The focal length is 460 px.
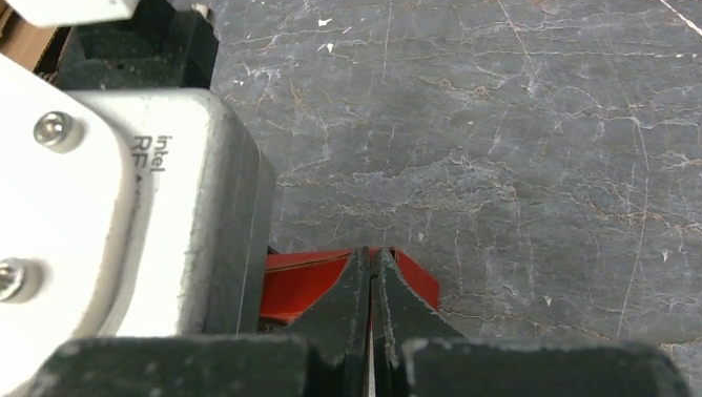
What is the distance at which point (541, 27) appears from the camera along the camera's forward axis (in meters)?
0.27

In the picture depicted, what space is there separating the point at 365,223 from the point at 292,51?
15.0cm

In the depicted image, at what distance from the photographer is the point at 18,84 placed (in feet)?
0.22

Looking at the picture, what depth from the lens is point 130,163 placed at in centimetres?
6.3

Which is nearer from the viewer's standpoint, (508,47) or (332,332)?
(332,332)

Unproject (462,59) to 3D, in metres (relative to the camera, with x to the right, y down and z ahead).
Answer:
(0.070, -0.087, 0.282)

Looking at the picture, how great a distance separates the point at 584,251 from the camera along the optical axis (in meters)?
0.22

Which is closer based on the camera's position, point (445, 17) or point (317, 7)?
point (445, 17)

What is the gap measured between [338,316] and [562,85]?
0.22m

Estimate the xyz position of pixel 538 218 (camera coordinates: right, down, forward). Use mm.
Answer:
(98, 11, 231)

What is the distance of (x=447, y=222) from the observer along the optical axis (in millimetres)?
248

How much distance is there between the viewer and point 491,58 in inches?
10.83

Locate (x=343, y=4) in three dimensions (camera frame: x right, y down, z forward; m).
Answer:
(-0.005, -0.143, 0.336)

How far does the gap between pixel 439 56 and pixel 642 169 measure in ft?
0.45

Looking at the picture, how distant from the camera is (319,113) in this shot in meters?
0.31

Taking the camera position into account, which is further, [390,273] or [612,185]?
[612,185]

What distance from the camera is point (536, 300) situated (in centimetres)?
21.8

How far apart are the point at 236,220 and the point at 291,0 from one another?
32.9 cm

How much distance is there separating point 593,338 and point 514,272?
4.6 cm

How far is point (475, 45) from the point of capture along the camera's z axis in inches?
11.13

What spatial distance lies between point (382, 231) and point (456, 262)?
46mm

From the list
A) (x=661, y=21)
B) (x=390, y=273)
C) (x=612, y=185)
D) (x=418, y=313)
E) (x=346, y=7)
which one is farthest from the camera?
(x=346, y=7)

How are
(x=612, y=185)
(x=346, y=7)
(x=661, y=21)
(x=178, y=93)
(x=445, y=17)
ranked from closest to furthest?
(x=178, y=93), (x=612, y=185), (x=661, y=21), (x=445, y=17), (x=346, y=7)
